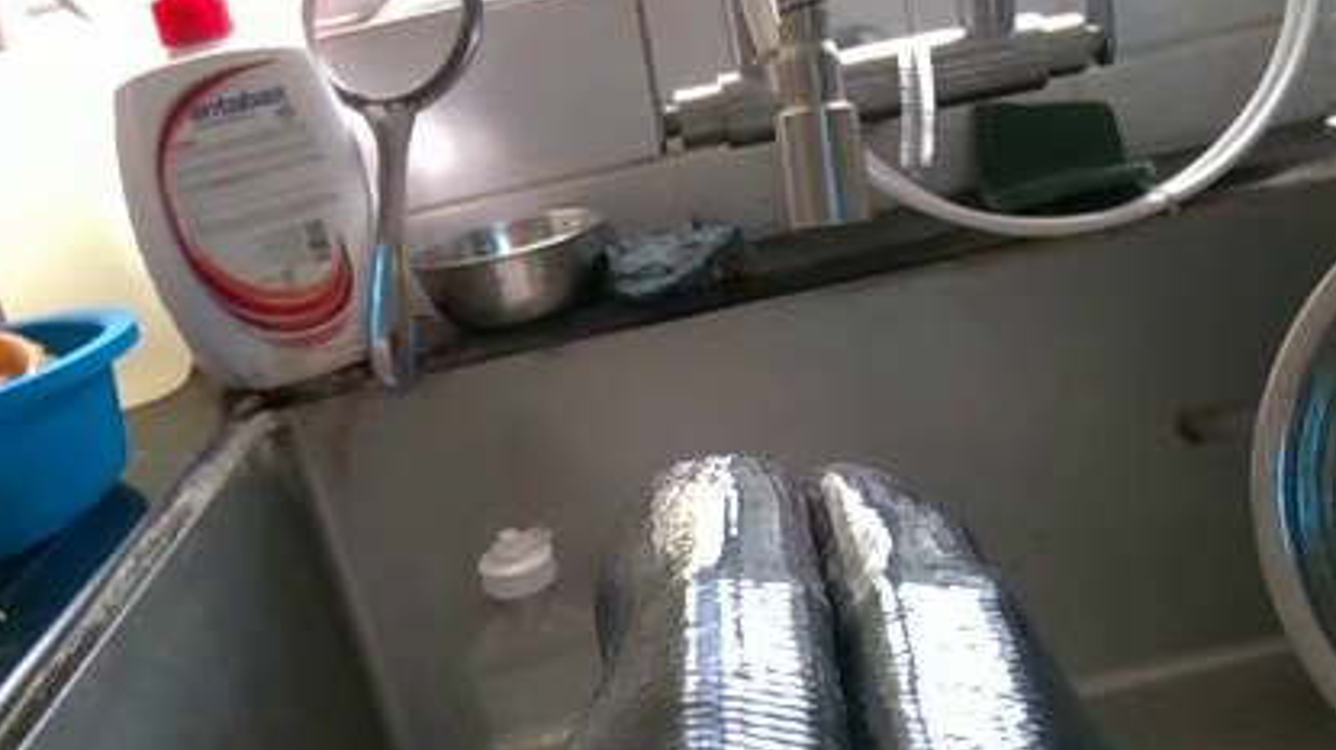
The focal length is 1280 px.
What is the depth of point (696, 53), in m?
0.54
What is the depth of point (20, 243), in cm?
52.5
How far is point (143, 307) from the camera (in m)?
0.54
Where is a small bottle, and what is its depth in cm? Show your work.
Position in the image: (246, 178)
Endpoints: (119, 161), (343, 117)
Apparent size = sqrt((343 - 119)^2 + (161 - 117)^2) = 228 px
Actual size: about 8.8 cm
Depth = focal length * actual size / apparent size = 1280 * 8.8 / 228 = 49.4 cm
